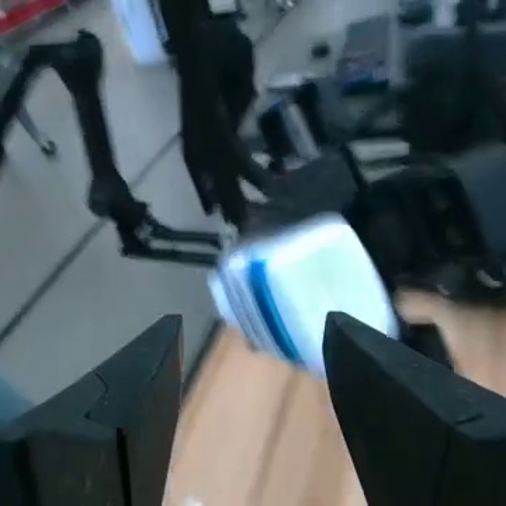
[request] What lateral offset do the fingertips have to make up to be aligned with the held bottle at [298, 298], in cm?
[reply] Right 1.8 centimeters.
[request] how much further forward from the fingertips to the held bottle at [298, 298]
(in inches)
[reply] 1.6 inches.
